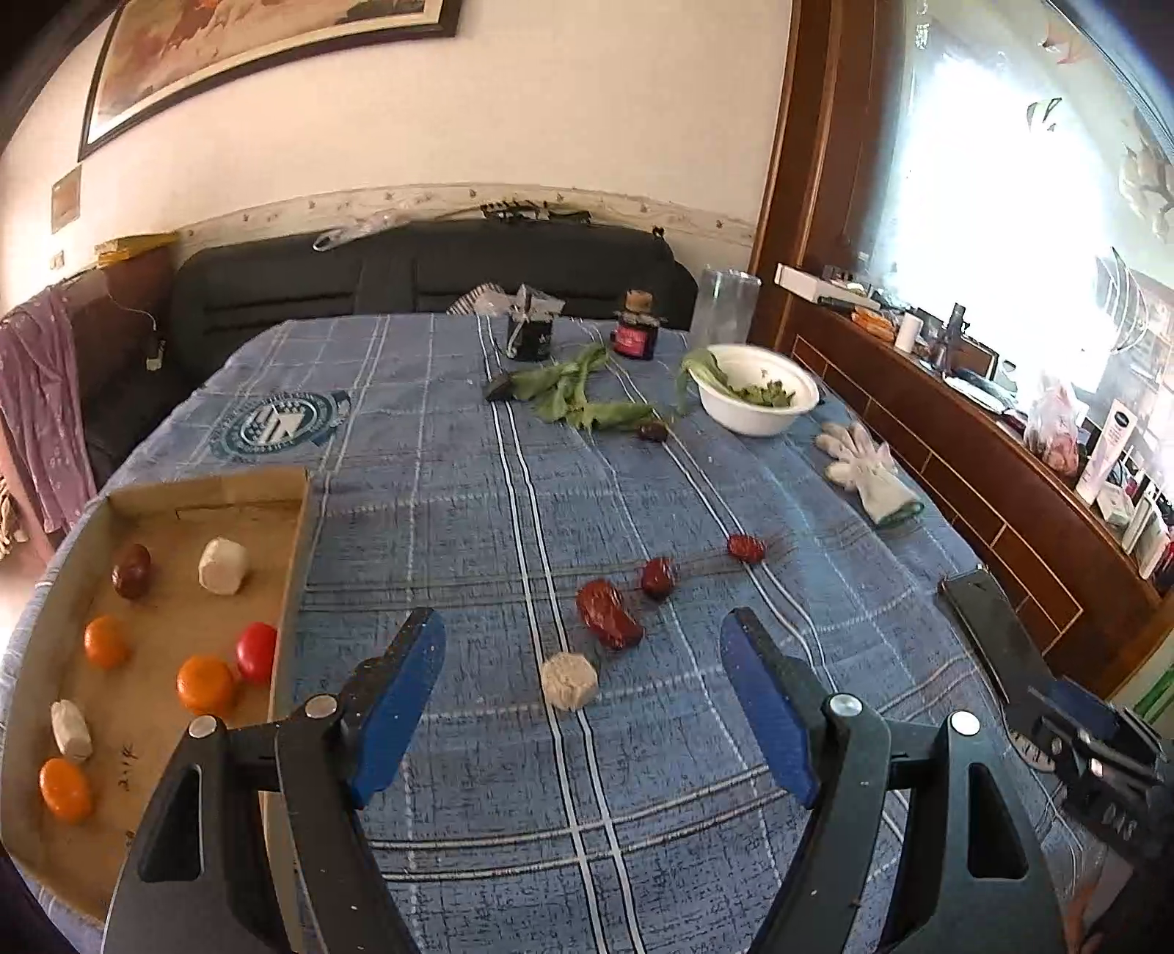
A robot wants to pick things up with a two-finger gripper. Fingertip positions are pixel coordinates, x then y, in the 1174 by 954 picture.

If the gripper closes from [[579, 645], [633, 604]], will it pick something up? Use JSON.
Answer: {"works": true}

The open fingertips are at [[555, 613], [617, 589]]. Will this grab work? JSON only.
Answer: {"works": true}

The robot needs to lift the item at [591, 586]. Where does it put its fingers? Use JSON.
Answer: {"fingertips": [[573, 640], [635, 609]]}

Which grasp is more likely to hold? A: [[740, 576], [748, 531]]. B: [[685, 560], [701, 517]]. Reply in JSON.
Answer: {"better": "A", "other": "misses"}

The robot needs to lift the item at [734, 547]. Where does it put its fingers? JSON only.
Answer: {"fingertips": [[696, 536], [792, 564]]}

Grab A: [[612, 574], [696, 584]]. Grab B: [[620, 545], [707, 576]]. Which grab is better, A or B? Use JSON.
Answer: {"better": "A", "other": "slips"}

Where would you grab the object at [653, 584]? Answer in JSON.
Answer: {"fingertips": [[622, 581], [684, 581]]}

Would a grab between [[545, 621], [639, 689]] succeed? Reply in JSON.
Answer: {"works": false, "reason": "misses"}

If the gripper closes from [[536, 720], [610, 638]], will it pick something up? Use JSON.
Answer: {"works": false, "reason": "blocked"}

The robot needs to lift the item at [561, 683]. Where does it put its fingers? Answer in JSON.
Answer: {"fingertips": [[518, 674], [616, 696]]}

